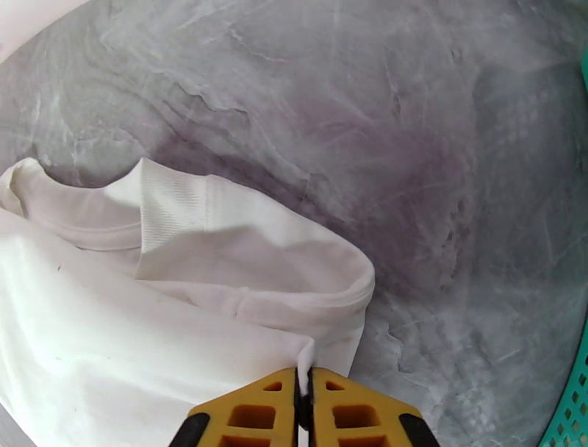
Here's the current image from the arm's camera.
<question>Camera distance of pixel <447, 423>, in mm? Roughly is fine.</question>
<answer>Around 115 mm.</answer>
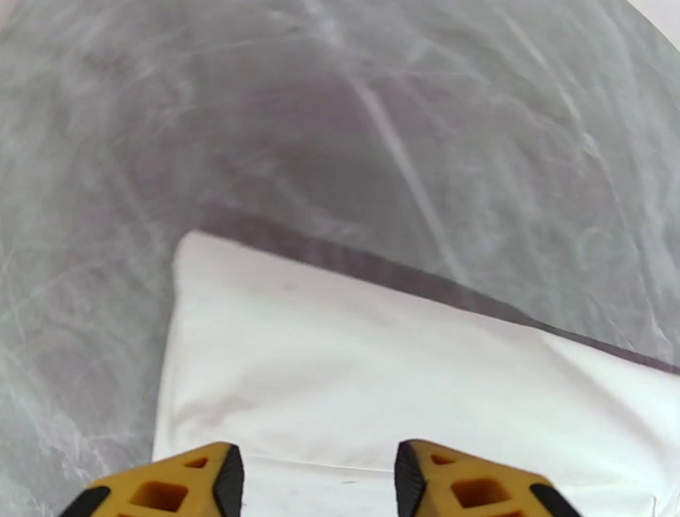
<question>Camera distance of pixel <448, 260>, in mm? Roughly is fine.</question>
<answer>Around 185 mm.</answer>
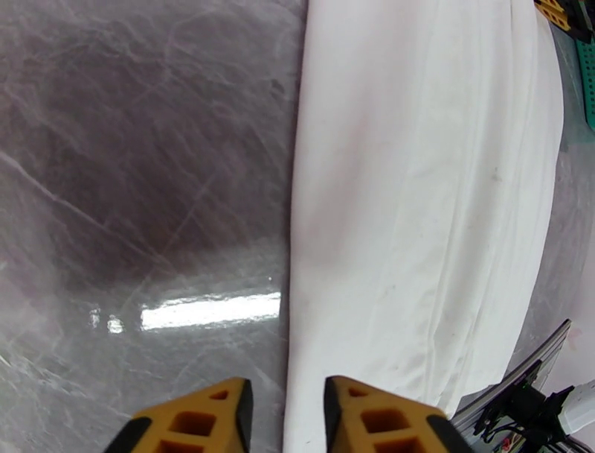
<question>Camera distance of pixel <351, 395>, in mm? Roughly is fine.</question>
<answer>Around 76 mm.</answer>
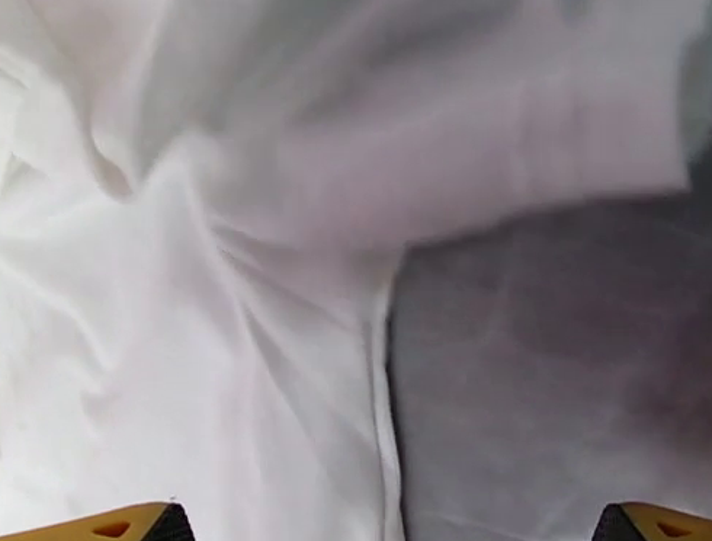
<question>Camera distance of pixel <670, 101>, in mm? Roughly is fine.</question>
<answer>Around 93 mm.</answer>
